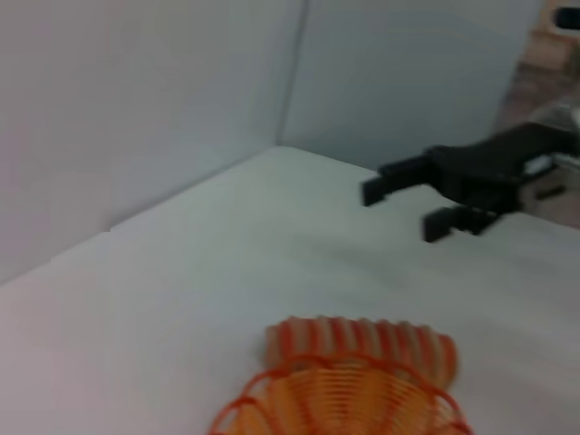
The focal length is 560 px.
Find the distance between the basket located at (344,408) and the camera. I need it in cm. 35.2
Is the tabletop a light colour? Yes, it is.
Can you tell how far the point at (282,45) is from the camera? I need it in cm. 76.4
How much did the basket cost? I can't tell the basket's price from the photo.
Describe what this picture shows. A blurry view of a white table against pale grey panels, with an orange wire basket at the bottom, a striped orange object behind it, and a black gripper reaching in from the right.
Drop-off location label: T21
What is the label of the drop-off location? The drop-off location is labelled T21.
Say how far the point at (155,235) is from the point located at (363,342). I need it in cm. 24.7
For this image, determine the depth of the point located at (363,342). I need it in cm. 39.0
